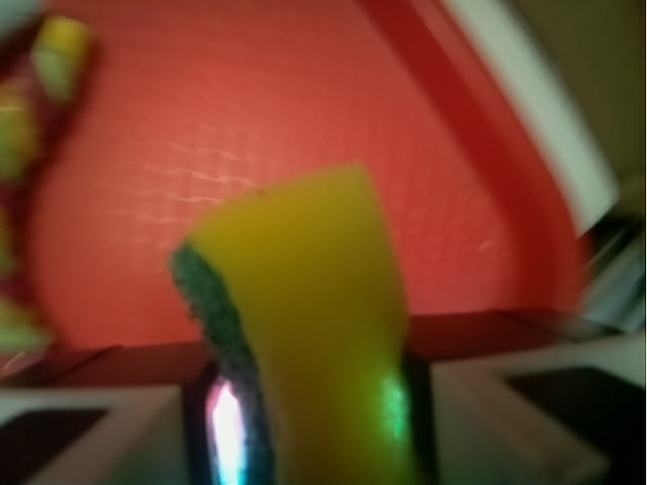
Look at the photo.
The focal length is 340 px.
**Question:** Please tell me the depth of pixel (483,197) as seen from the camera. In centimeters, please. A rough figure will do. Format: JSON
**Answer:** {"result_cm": 12}

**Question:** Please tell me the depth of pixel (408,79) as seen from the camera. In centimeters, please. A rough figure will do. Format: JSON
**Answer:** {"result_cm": 12}

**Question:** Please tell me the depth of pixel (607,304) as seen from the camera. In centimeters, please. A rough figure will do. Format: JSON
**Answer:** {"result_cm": 13}

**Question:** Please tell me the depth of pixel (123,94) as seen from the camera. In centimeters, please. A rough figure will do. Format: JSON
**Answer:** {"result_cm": 10}

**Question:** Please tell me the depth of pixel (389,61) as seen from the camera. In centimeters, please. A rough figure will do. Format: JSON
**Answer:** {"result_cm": 11}

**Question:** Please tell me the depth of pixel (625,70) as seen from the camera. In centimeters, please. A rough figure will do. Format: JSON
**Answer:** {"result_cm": 11}

